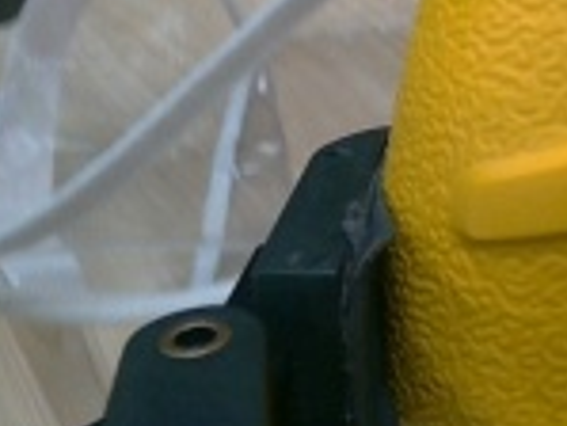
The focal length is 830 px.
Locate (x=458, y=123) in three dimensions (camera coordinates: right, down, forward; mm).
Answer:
(15, -8, 71)

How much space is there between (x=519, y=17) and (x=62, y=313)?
0.250 metres

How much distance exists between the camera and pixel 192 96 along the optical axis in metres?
0.222

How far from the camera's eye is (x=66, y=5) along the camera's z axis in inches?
14.67

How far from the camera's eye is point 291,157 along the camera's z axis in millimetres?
418

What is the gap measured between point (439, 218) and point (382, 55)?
386mm

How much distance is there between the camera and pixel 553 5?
6.3 cm

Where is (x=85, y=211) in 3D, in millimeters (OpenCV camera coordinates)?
(-49, -1, 235)

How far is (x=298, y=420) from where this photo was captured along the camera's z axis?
79mm

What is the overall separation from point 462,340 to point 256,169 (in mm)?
347

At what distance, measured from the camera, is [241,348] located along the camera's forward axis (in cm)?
7.1

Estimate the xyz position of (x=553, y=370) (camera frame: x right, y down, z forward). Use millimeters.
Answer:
(24, 14, 71)

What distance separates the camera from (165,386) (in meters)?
0.068

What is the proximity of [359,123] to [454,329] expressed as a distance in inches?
13.68

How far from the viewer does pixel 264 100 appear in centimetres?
45.5

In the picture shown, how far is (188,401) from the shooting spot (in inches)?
2.59
